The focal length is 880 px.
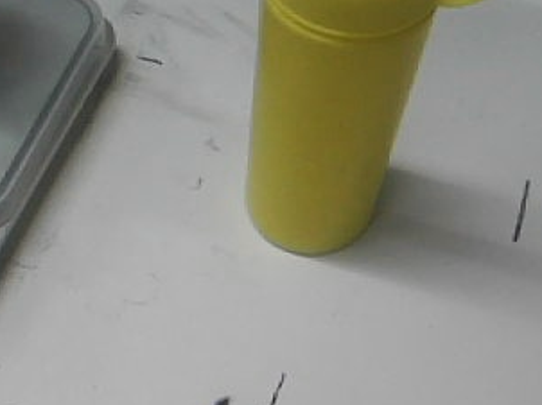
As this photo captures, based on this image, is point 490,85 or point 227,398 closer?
point 227,398

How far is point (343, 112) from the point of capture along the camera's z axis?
0.335 meters

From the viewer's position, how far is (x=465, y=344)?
1.332 feet

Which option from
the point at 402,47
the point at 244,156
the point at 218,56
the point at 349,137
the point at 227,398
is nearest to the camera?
the point at 402,47

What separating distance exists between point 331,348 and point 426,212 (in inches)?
3.58

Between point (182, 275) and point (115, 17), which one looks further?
point (115, 17)

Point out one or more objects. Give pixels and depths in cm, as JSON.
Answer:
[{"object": "bottle", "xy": [340, 77], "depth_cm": 32.0}]

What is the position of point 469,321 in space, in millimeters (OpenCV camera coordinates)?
(90, 55, 413)

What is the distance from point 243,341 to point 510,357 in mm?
119

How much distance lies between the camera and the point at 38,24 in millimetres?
443

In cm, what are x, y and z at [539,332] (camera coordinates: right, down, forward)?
(12.1, 6.0, 41.3)

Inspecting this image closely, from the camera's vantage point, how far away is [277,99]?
344 millimetres

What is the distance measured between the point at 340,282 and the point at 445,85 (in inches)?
5.48

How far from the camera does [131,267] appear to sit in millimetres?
413

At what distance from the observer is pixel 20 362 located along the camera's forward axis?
381mm

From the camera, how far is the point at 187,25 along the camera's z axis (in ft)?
1.655

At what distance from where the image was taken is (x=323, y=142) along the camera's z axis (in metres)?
0.352

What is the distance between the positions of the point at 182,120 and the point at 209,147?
2.2 centimetres
